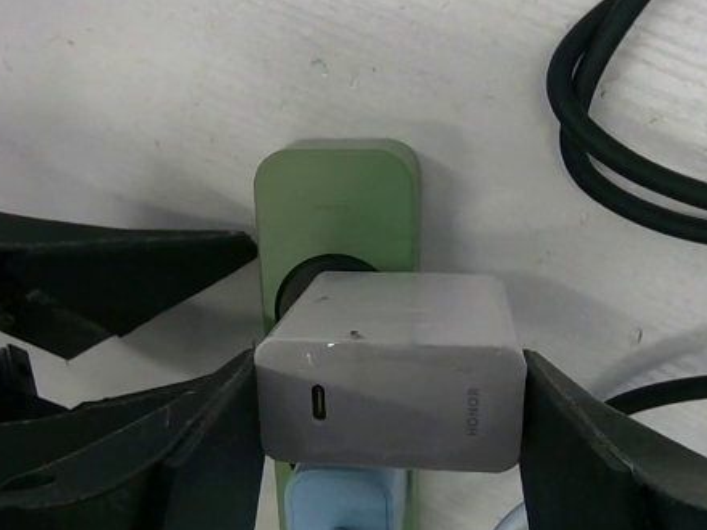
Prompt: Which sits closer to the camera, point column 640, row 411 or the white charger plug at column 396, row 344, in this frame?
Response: the white charger plug at column 396, row 344

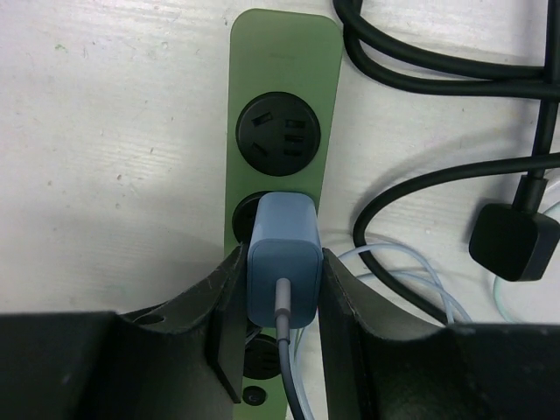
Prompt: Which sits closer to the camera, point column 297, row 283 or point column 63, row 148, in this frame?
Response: point column 297, row 283

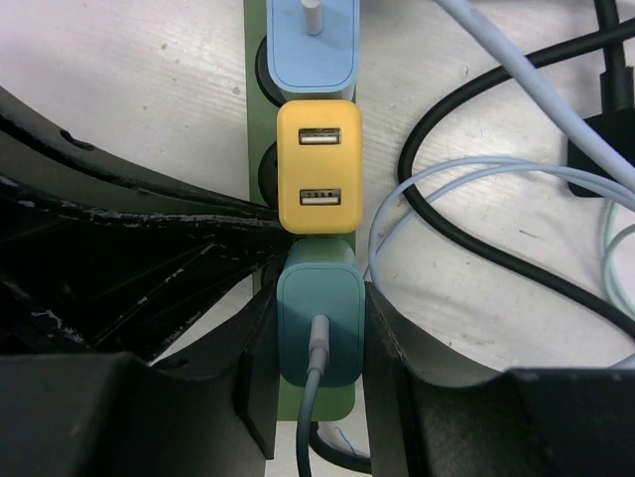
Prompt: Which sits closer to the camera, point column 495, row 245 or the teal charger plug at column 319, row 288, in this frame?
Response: the teal charger plug at column 319, row 288

